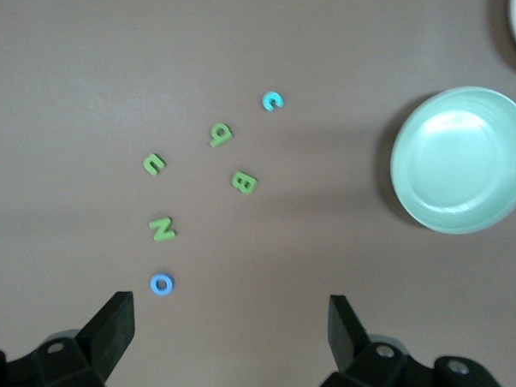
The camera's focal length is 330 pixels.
Input: How far is the small green letter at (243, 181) from the closed-fingertip point along each camera axis (x forward, y left, z up)? Report x, y, z in centimeters, measured from the fingertips.
Output: [30.3, 0.3, 6.7]
